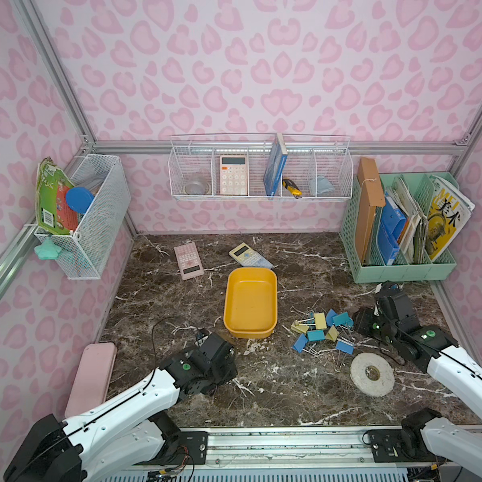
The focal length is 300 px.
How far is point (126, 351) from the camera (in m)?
0.92
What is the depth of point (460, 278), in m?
1.05
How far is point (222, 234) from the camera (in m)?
1.23
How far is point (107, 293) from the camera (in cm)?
109.2
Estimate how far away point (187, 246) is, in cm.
118.3
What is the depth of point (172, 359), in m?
0.60
